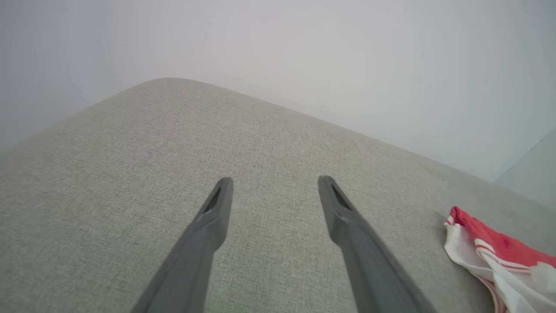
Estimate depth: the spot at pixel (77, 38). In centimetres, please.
58.9 cm
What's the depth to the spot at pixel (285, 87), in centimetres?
59.8 cm
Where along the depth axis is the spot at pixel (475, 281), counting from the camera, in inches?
8.5 in
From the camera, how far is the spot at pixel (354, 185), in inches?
11.1 in
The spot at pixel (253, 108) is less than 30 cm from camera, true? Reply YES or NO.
NO
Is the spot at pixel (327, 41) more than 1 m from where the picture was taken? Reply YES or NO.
NO
